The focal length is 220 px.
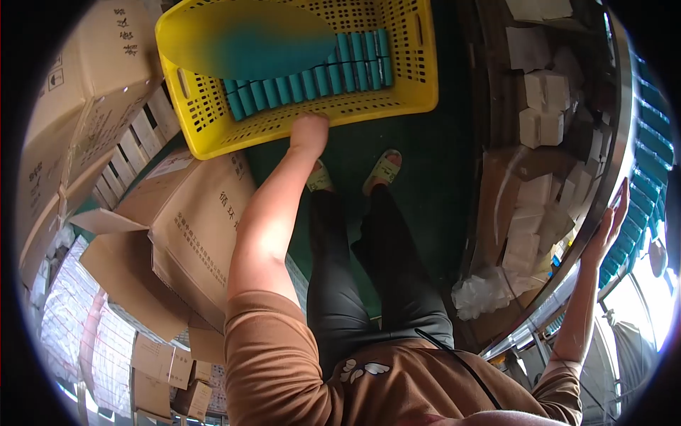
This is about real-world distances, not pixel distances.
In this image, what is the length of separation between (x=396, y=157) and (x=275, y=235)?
718 mm

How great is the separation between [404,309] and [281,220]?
1.248ft

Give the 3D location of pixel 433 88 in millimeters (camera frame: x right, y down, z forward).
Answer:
(191, -295, 401)

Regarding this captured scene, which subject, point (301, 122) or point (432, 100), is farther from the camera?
point (432, 100)

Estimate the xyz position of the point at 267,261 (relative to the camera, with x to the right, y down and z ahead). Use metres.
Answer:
(-0.095, 0.049, 0.241)

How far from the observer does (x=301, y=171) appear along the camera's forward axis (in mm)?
346

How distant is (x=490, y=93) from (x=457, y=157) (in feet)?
1.96

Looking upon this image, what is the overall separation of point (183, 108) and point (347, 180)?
681 millimetres

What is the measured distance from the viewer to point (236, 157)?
684mm

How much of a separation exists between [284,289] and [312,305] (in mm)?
323

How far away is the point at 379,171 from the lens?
2.927 ft

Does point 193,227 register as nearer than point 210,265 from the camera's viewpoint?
Yes

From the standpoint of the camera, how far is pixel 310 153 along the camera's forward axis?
14.46 inches

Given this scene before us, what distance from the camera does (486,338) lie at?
1166 mm

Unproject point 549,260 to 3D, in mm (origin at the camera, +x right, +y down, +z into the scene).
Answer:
(850, 174, 621)

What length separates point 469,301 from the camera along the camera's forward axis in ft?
3.65

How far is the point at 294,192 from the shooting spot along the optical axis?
1.065 ft

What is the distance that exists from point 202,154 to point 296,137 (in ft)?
0.82

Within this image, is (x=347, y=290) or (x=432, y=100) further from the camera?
(x=347, y=290)

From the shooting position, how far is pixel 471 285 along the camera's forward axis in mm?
1089

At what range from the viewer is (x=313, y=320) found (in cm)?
48.7
